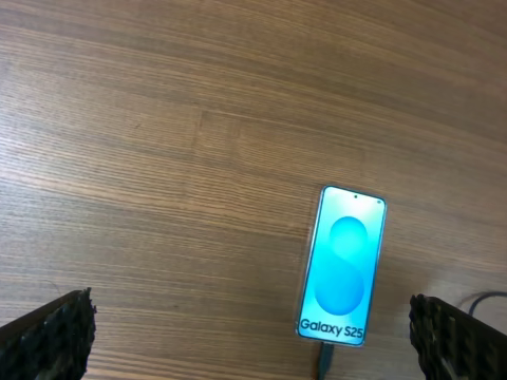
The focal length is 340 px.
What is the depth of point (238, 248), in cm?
31.7
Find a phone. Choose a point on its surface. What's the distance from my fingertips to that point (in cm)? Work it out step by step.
Where the fingertips would meet: at (256, 312), depth ≈ 9.5 cm
Phone: at (337, 296), depth ≈ 32.6 cm
Forward = object depth - fingertip depth = 32.6 - 9.5 = 23.1 cm
Right of the fingertips ≈ 7.5 cm
Down from the fingertips ≈ 6.7 cm
Straight-line distance = √(forward² + right² + down²) = √(23.1² + 7.5² + 6.7²) = 25.2 cm
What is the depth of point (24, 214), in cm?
27.9
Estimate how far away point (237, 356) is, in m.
0.307
